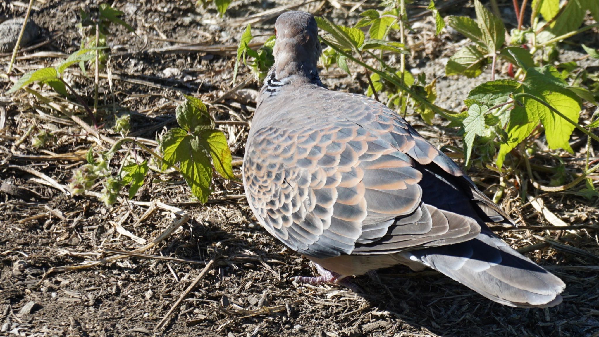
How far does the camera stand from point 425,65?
17.6 feet

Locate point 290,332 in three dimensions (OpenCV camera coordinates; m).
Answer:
(-0.05, 0.94, 3.14)

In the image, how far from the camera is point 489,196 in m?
4.21

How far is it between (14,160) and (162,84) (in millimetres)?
1416

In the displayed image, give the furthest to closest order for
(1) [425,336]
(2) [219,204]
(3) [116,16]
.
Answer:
(3) [116,16]
(2) [219,204]
(1) [425,336]

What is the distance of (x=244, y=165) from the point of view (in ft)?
11.7

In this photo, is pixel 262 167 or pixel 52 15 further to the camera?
pixel 52 15

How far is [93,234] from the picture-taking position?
372cm

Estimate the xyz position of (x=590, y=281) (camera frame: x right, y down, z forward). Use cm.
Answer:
(184, 71, 346)

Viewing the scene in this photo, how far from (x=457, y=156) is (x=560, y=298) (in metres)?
1.79

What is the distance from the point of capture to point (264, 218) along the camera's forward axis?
341 cm

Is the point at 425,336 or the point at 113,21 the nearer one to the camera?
the point at 425,336

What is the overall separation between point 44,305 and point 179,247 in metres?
0.88

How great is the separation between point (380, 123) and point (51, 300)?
2.18m

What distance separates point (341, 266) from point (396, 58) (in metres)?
2.81

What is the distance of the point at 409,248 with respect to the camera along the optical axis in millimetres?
2828

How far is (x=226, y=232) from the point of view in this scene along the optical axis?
3807 millimetres

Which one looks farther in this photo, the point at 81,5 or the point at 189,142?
the point at 81,5

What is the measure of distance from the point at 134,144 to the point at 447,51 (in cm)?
321

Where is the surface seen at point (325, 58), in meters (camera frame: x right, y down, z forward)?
(0.22, -0.92, 4.59)

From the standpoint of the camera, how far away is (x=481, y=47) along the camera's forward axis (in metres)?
4.23

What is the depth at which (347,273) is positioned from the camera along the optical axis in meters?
3.38

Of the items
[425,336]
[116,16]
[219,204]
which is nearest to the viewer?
[425,336]
